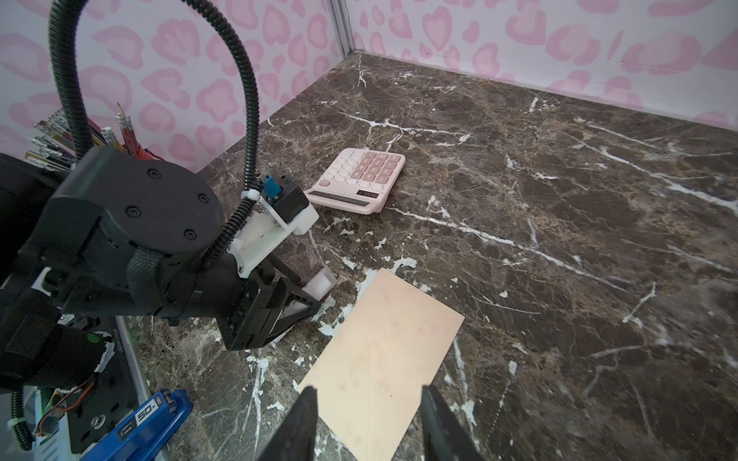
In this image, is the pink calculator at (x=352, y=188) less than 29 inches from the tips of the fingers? Yes
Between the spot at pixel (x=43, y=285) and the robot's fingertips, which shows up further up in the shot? The spot at pixel (x=43, y=285)
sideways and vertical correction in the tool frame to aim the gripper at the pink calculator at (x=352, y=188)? Left 0.7 inches, down 1.3 inches
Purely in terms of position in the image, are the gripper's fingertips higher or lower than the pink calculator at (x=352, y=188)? Lower
